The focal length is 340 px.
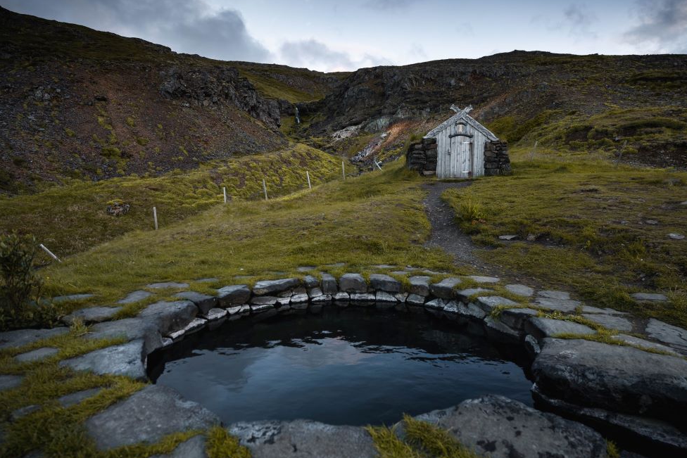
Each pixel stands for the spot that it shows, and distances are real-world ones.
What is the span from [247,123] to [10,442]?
177ft

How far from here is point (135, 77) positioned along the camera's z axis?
1757 inches

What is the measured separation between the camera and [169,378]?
5829 mm

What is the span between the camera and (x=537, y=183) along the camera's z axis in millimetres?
18636

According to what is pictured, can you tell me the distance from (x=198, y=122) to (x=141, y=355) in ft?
144

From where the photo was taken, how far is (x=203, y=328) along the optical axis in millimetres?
7514

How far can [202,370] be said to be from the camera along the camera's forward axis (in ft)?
20.0

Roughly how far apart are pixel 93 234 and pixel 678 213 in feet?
87.2

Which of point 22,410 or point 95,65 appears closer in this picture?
point 22,410

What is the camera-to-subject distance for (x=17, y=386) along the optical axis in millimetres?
4031

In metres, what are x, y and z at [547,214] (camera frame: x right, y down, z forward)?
(7.87, -0.56, 12.90)

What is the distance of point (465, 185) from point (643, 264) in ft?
49.0

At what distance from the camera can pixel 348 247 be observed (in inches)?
460

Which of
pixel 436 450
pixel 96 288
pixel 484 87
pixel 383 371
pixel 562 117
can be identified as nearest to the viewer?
pixel 436 450

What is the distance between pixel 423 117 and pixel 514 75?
18873mm

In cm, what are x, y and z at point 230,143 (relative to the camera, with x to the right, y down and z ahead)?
(-1448, -1091, 4349)

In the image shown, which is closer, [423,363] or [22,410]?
[22,410]

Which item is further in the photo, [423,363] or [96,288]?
[96,288]

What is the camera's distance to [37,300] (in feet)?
20.2

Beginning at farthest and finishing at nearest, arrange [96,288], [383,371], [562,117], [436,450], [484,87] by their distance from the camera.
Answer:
[484,87] > [562,117] > [96,288] > [383,371] > [436,450]

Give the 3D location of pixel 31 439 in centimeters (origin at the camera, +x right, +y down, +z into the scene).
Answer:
(-301, 203, 325)

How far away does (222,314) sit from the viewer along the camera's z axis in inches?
314

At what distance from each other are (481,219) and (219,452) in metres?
13.0
